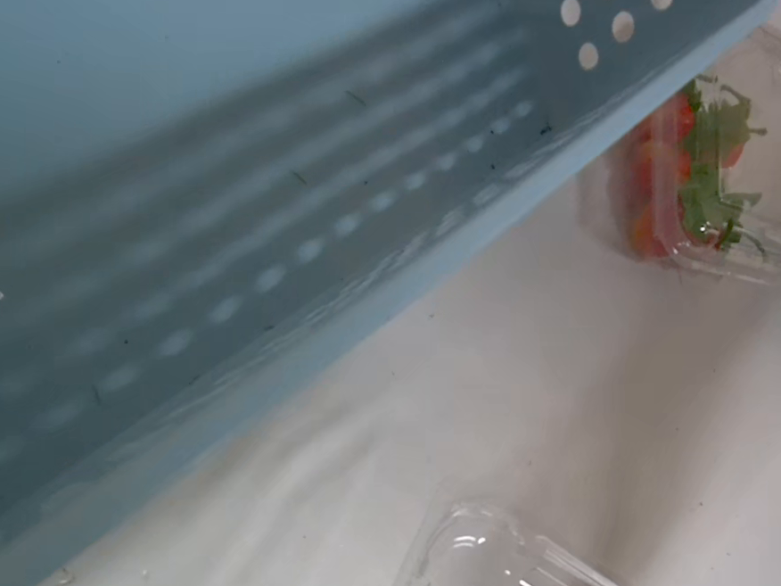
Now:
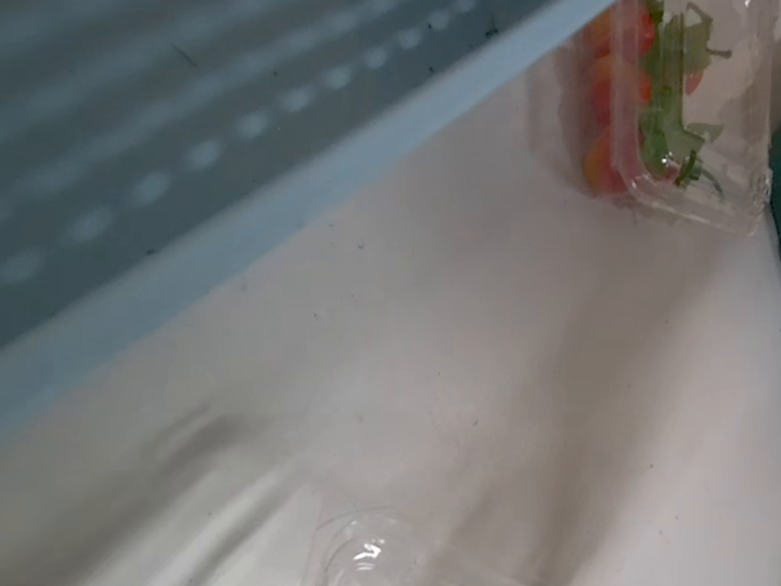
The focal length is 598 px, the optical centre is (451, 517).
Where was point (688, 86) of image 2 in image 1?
[727, 161]
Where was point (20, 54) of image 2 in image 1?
[182, 186]
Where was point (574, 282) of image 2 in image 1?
[623, 336]
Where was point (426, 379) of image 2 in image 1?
[487, 425]
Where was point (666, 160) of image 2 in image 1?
[704, 228]
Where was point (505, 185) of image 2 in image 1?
[559, 255]
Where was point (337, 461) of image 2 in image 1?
[409, 495]
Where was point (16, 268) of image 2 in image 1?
[171, 343]
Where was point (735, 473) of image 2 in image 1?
out of view
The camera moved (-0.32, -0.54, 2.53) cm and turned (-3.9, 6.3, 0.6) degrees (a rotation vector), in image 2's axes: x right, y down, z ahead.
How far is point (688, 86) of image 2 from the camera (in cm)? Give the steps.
In image 1: (727, 161)
Lens distortion: small, but non-square pixels can throw off triangulation
Estimated depth ~ 22.6 cm
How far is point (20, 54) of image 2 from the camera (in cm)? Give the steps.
In image 1: (182, 186)
Lens distortion: small, but non-square pixels can throw off triangulation
Estimated depth ~ 12.1 cm
